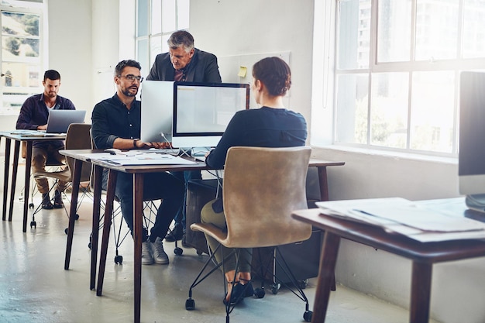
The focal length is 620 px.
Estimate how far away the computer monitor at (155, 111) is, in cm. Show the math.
Opposite edges: (157, 80), (155, 142)
Physical size: about 35.3 cm
Size in pixels = sqrt((157 - 155)^2 + (142 - 80)^2) = 62 px
Distance = focal length * physical size / size in pixels = 620 * 35.3 / 62 = 353.0 cm
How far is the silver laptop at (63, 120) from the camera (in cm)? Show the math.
Opposite edges: (47, 121), (84, 121)
Physical size: about 30.6 cm
Size in pixels = 84 - 47 = 37 px
Distance = focal length * physical size / size in pixels = 620 * 30.6 / 37 = 512.8 cm
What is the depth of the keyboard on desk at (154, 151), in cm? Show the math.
Opposite edges: (128, 151), (179, 151)
Physical size: about 30.1 cm
Size in pixels = 179 - 128 = 51 px
Distance = focal length * physical size / size in pixels = 620 * 30.1 / 51 = 365.9 cm
